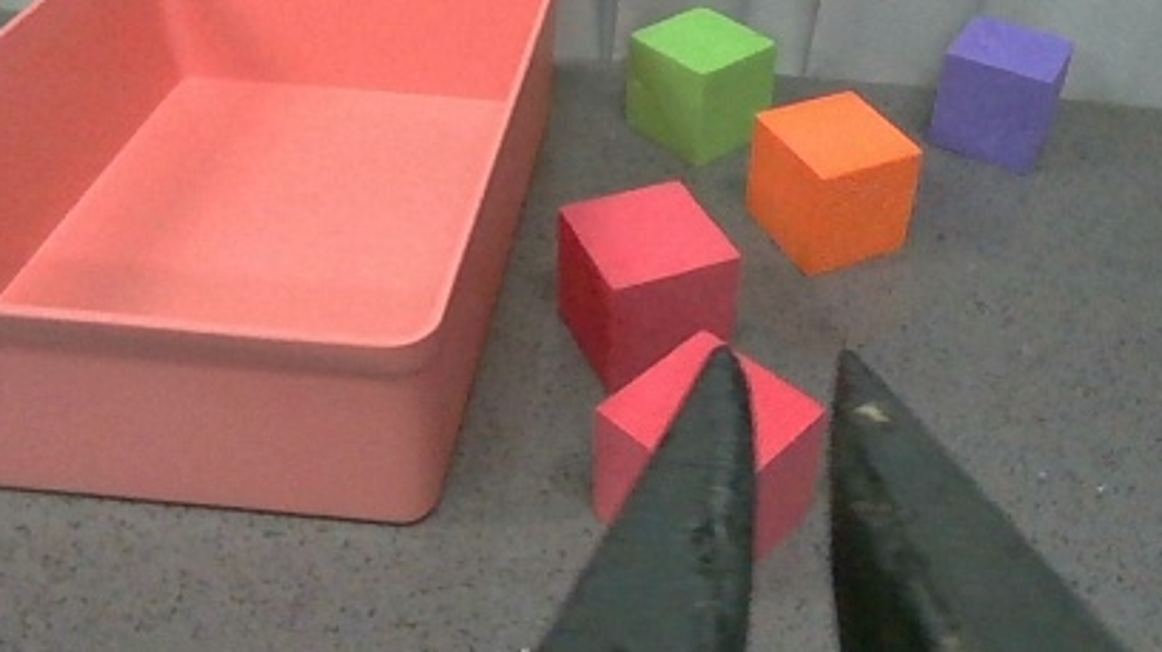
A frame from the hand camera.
Across the image, toward the purple cube at column 1001, row 69, which way does the block at column 647, row 269 need to go? Left or right?
Answer: right
In the wrist camera image, which vertical direction is the purple cube at column 1001, row 69 from the block at column 647, row 269? Reply with down or up.
Answer: up
Can you tell me if the purple cube at column 1001, row 69 is narrow enough for a gripper that opens to 150mm? Reply YES or NO.
Answer: YES
